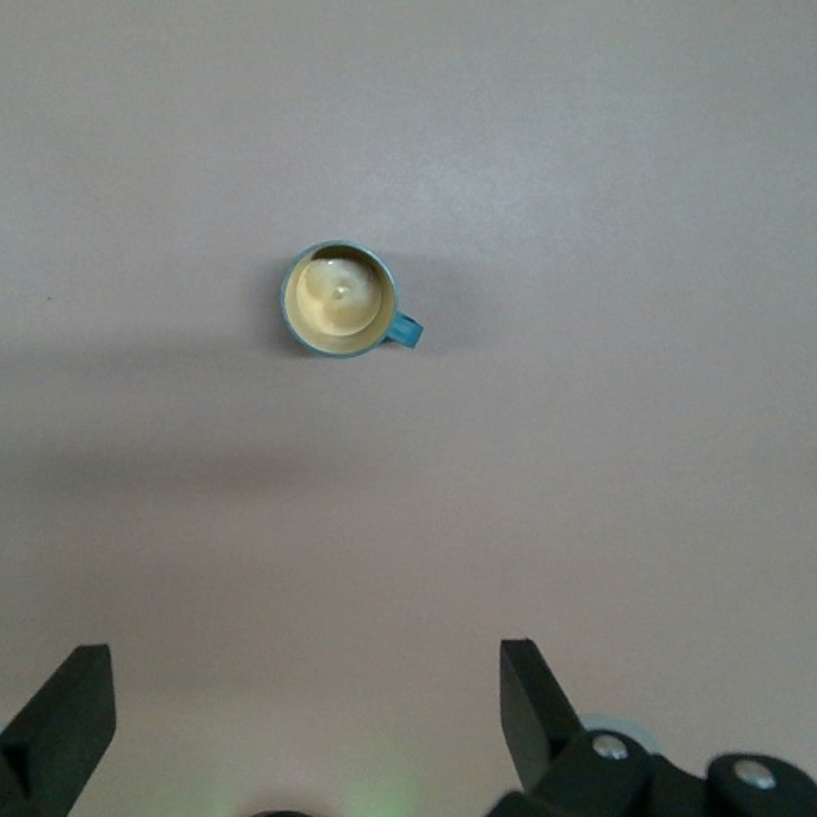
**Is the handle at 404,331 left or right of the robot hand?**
Right, that's it.

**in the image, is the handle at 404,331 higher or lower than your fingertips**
In the image, the handle at 404,331 appears higher than the fingertips.

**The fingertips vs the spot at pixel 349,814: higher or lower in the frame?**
In the frame, the fingertips appear higher than the spot at pixel 349,814.

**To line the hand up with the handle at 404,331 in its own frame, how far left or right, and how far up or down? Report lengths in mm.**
Move 57mm right and 81mm up.

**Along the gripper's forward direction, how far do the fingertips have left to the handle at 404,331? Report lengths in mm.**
The handle at 404,331 is 395mm ahead.

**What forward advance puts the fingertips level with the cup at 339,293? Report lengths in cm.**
About 41cm along the axis.

